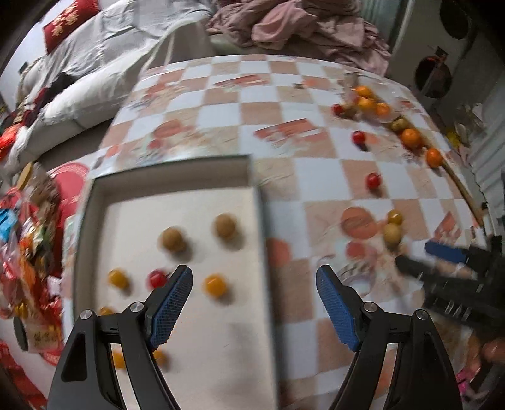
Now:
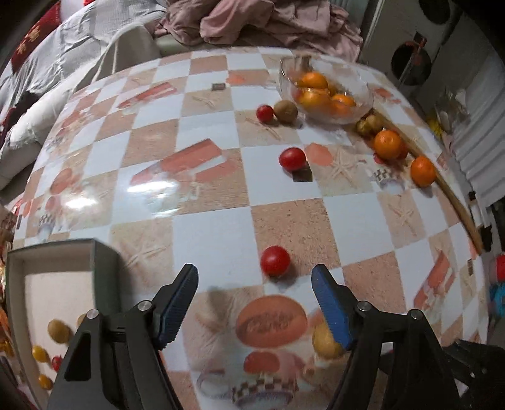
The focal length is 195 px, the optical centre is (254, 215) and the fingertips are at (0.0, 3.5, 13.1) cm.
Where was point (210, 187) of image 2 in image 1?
[313, 145]
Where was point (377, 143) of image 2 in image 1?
[403, 136]
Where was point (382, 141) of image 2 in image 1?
[406, 135]
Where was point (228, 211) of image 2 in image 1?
[327, 159]
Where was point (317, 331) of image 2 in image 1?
[385, 228]
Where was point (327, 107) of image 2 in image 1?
[374, 110]
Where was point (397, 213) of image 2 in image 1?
[418, 179]
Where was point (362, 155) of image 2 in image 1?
[395, 143]
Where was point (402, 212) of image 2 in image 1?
[421, 179]
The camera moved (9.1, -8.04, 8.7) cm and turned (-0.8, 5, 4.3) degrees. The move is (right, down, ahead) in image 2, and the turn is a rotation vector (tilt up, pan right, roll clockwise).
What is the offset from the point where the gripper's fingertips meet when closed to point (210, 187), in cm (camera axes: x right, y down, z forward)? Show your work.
In image 1: (313, 145)
Lens distortion: too large to triangulate
Depth by eye ≈ 16.5 cm
Right of the camera ≈ -3.8 cm
Down from the camera ≈ -2.5 cm
Offset = (right, down, depth) − fingertips = (-3.8, -2.5, 16.5) − (0.0, 3.5, 13.1) = (-3.8, -6.0, 3.4) cm
Between the fingers? no
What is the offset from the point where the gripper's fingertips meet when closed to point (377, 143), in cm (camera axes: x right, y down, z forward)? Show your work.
In image 1: (403, 136)
Lens distortion: too large to triangulate
Depth by eye ≈ 18.5 cm
Right of the camera ≈ 14.4 cm
Down from the camera ≈ -8.5 cm
Offset = (right, down, depth) − fingertips = (14.4, -8.5, 18.5) − (0.0, 3.5, 13.1) = (14.4, -12.0, 5.4) cm
Between the fingers? no
